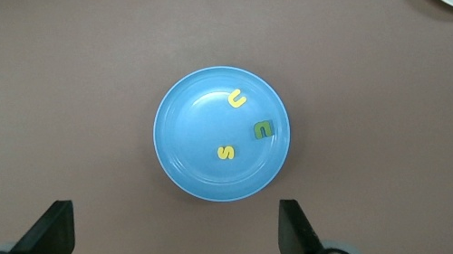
1. What's the forward offset of the plate at <221, 121> from the fingertips along the tool axis?
~36.4 cm
2. How far is the plate at <221, 121> displaced sideways from the gripper fingers?
right: 4.3 cm
